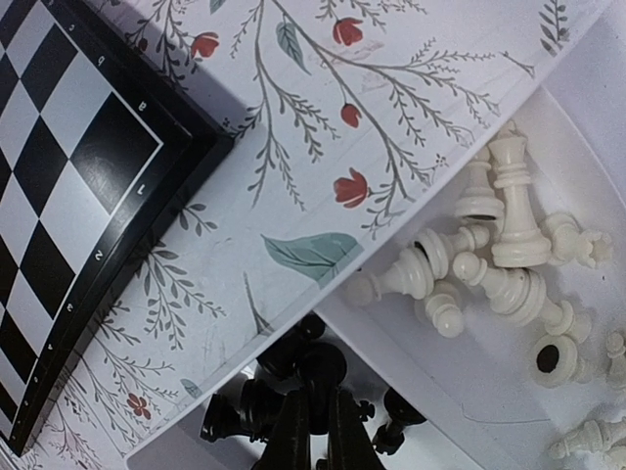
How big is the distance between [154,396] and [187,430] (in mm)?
21

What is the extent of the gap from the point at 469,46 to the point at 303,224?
3.37 inches

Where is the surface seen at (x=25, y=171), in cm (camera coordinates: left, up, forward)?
(12.5, 2.6, 10.5)

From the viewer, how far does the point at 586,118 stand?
9.0cm

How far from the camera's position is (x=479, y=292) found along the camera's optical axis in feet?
0.332

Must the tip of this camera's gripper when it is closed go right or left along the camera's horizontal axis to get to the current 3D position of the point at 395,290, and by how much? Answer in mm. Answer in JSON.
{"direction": "right", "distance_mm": 22}

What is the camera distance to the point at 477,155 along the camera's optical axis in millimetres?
95

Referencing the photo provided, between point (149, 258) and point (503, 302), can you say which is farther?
point (149, 258)

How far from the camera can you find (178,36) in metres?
0.108

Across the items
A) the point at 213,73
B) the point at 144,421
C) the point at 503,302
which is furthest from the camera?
the point at 144,421

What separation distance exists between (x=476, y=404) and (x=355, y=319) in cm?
6.2

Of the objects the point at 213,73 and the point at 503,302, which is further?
the point at 213,73

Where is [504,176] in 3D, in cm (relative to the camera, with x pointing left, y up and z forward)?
(-5.7, 1.7, 8.9)

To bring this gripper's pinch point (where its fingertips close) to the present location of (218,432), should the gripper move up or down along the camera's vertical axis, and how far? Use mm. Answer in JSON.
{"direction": "down", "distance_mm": 20}

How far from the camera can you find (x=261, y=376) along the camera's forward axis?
0.113 metres

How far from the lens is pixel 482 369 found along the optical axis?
104 millimetres

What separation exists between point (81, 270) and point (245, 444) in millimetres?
97

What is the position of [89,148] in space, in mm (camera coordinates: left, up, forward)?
(82, 31, 99)

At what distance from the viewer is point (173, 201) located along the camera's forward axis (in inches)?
4.48

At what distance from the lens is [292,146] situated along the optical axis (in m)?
0.107

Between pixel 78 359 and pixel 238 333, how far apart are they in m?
0.097

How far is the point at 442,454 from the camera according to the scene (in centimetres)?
11.0

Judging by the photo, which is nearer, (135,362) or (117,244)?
(117,244)

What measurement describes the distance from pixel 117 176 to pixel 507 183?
0.125 metres

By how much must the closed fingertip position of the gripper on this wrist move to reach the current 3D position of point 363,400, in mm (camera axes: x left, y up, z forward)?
(-15, -6, 11)

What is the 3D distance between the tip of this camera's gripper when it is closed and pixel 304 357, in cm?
1.6

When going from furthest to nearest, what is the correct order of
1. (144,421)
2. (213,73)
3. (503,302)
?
(144,421)
(213,73)
(503,302)
